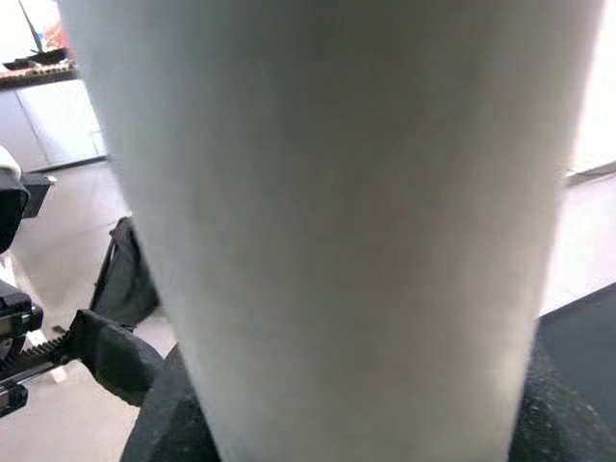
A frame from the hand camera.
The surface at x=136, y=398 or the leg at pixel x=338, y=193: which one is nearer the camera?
leg at pixel x=338, y=193
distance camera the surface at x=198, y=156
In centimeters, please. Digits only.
4.2
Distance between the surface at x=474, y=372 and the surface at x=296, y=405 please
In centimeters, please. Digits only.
2.6
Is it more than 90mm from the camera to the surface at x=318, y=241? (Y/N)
N
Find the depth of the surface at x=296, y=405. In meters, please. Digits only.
0.057
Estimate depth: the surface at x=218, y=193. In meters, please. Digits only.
0.043
